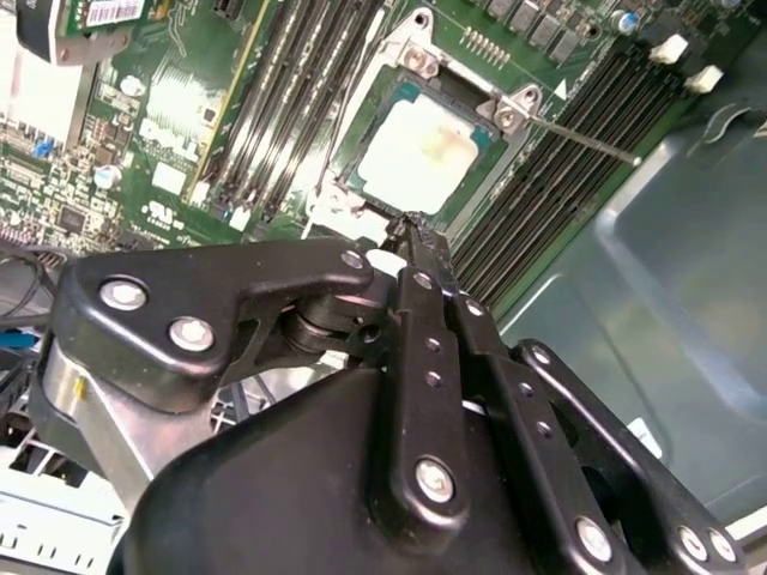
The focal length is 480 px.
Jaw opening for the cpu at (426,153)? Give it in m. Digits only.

0.044

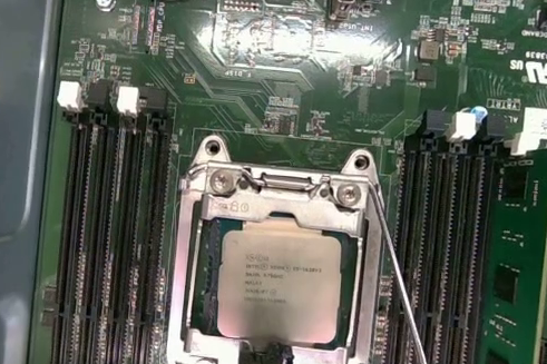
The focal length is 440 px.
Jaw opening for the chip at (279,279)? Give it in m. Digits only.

0.044

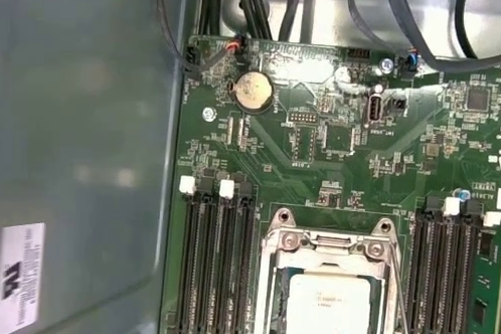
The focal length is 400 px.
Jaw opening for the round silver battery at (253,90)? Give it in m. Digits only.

0.022

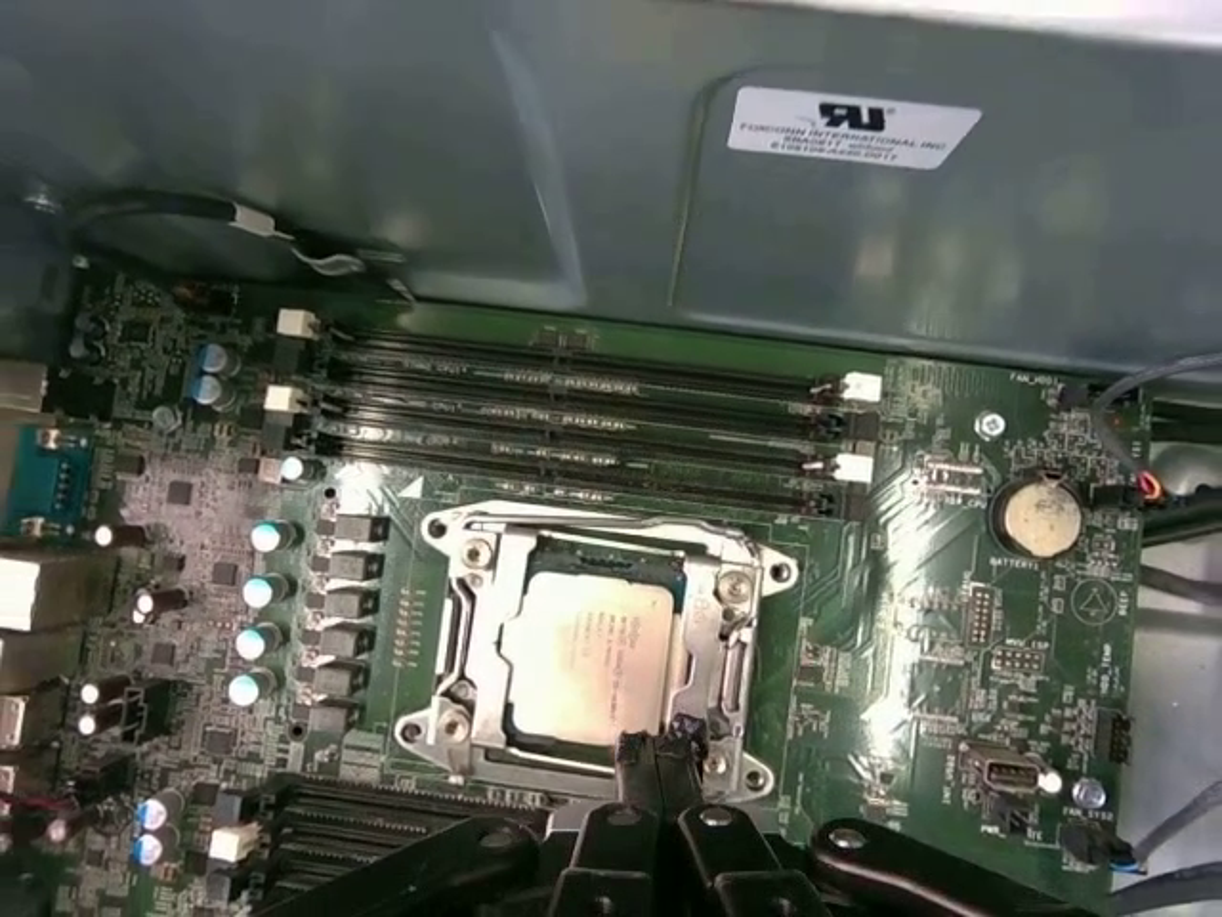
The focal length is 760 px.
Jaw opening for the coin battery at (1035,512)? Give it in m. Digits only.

0.024

